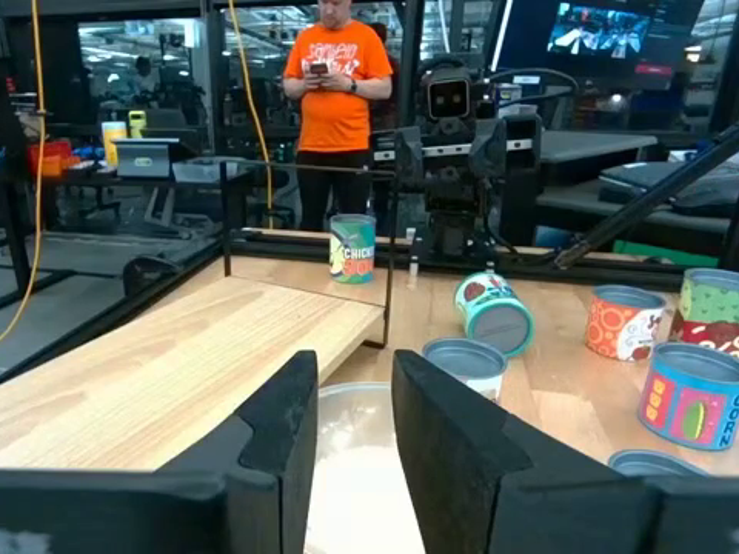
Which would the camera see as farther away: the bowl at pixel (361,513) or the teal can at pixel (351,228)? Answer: teal can
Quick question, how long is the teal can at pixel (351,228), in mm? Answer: 95
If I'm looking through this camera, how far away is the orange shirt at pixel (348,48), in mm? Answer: 2211
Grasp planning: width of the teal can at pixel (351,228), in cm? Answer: 6.1
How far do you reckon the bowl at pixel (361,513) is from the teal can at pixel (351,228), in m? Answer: 0.427
